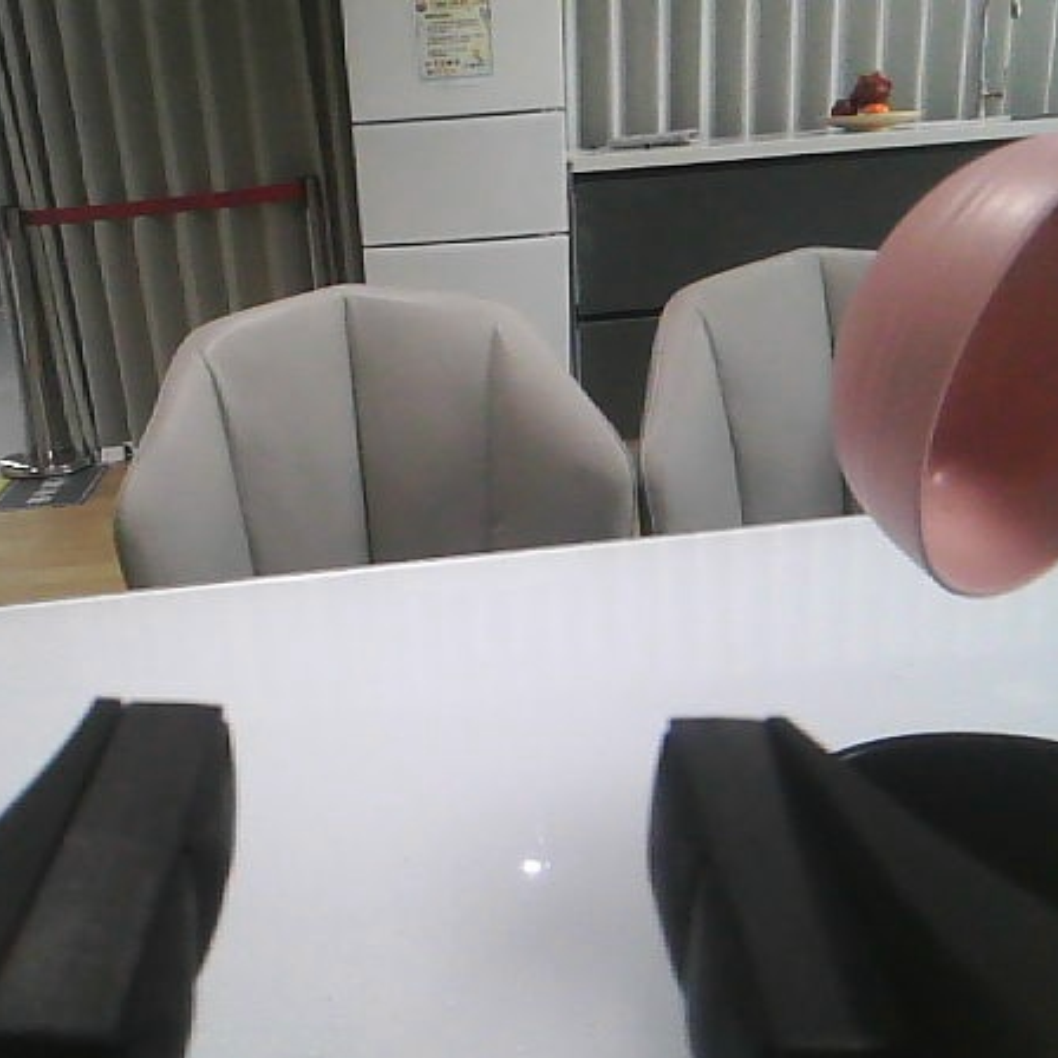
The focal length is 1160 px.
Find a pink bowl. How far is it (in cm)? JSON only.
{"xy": [1016, 355], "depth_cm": 36.6}
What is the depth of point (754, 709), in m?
0.65
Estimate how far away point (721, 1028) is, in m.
0.09
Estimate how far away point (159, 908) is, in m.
0.09
